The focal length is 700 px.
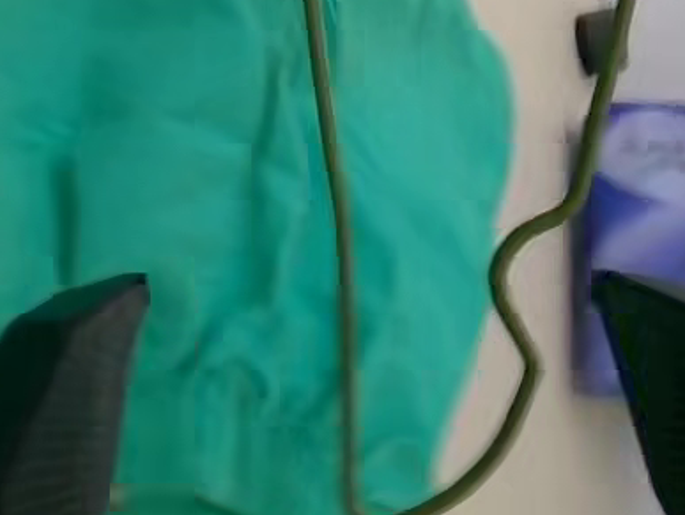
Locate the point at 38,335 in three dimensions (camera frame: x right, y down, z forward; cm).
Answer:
(-3.2, 0.8, 7.3)

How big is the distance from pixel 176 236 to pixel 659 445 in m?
0.12

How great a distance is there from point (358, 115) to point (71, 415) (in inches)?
8.93

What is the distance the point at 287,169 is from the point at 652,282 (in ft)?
0.46

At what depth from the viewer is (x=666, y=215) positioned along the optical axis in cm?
54.4

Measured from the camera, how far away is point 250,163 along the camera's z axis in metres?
0.21

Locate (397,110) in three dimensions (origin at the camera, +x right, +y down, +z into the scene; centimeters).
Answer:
(2.4, -6.6, 31.4)

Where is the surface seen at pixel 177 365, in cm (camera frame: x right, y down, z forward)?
(-4.2, 2.8, 17.9)

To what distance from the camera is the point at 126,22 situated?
179 millimetres

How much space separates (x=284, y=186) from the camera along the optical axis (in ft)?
0.71

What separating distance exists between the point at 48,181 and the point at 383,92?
0.18 m

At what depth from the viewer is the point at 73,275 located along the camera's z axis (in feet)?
0.51

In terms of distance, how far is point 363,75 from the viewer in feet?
0.96

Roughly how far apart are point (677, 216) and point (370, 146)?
350 mm

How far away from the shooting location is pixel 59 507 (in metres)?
0.07

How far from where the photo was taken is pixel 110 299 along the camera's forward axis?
0.09 meters

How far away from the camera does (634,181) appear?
0.56 meters
